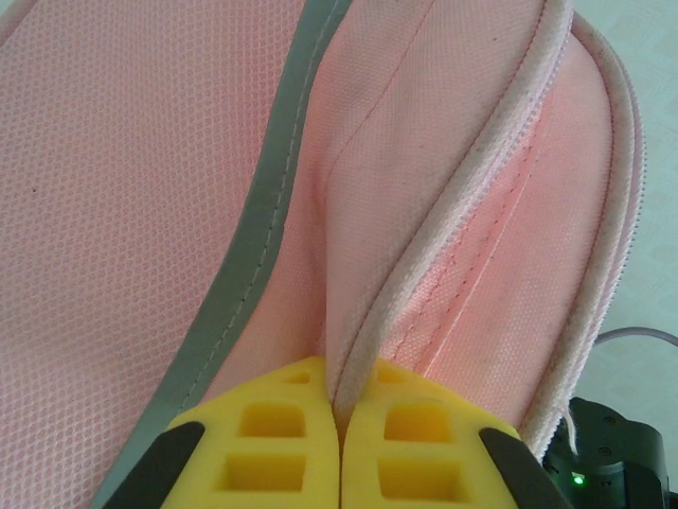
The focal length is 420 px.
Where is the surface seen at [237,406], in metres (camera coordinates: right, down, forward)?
(-0.017, 0.026, 0.070)

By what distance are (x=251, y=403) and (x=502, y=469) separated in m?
0.040

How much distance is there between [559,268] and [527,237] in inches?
0.41

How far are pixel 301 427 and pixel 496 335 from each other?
0.170ft

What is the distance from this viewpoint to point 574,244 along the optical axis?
0.099 meters

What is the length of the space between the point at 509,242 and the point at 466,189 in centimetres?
3.2

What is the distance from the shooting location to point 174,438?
2.40 inches

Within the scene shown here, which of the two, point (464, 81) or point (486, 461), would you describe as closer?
point (486, 461)

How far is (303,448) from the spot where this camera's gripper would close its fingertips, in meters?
0.035

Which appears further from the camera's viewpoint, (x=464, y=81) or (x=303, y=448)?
(x=464, y=81)

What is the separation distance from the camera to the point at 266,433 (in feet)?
0.237

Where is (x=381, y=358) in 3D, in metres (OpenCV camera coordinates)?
(0.009, 0.021, 0.085)

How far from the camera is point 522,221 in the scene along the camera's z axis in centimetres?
10.1

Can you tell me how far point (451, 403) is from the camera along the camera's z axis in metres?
0.071

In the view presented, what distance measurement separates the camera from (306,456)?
0.189 feet

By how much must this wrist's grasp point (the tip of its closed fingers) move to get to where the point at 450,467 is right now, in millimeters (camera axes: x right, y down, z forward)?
(14, -5, -35)

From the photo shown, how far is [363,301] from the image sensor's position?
7.7 cm

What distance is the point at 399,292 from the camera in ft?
0.244

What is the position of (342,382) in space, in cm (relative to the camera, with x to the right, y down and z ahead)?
(0.1, 2.4, 7.7)

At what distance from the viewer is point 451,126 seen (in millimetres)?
81

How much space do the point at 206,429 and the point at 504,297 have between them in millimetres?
72

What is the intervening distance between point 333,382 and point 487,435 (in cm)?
2.9
